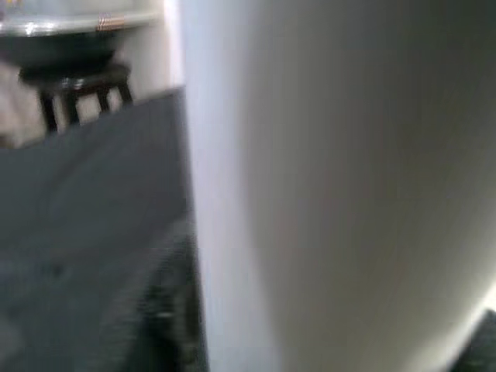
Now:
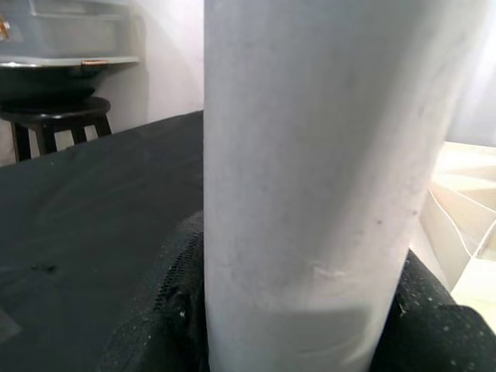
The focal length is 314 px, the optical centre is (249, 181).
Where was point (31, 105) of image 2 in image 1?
[53, 71]
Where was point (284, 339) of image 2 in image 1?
out of view
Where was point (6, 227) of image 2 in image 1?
[26, 209]
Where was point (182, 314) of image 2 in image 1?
moved
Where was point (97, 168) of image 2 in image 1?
[116, 141]
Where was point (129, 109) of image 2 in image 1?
[152, 72]
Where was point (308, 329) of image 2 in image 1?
out of view
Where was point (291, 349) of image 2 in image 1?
out of view
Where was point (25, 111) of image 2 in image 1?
[48, 78]
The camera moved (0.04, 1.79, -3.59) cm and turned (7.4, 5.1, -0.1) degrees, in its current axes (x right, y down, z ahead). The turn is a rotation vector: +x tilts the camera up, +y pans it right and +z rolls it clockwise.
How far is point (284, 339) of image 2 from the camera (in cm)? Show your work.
Same point in image 1: out of view, so can't triangulate
Depth by eye ≈ 5.5 cm
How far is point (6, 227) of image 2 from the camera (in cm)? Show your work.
Same point in image 1: (26, 209)
Lens distortion: small
Without the rotation = (26, 209) rotated by (-7.4, -5.1, 0.1) degrees = (-25, 254)
Disparity in x = -25 - 6 = -31 px
Pixels from centre = -25 - 249 = -274 px
Depth = (focal length × move right - pixels from centre × move ahead) / disparity = (314 × 0.04 - (-274) × (-3.59)) / (-31) = (12.56 - 983.66) / (-31) = -971.1 / (-31) = 31.3 cm
